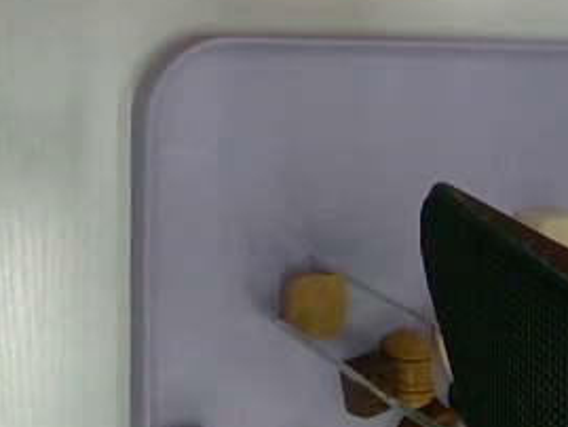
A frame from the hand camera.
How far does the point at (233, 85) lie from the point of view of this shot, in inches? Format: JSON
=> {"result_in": 13.4}
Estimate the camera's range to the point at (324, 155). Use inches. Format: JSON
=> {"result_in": 14.3}
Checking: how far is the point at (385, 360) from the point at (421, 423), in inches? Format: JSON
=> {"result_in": 1.4}
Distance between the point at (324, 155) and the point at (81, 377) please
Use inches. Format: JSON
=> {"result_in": 5.4}
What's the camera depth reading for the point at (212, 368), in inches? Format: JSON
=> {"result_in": 13.9}
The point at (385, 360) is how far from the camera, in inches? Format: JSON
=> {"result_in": 15.0}
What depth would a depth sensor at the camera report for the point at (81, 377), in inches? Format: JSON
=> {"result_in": 13.1}
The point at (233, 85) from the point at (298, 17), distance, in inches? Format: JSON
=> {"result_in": 1.7}
